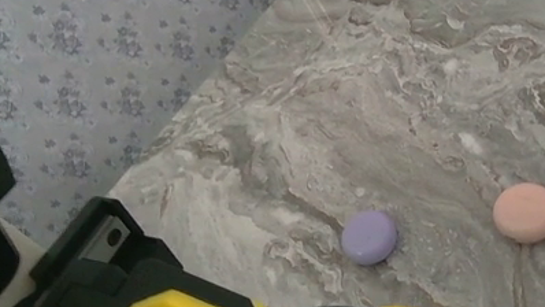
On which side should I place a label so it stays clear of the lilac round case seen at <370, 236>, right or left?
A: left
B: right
A
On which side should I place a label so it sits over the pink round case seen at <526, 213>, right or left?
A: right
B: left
A
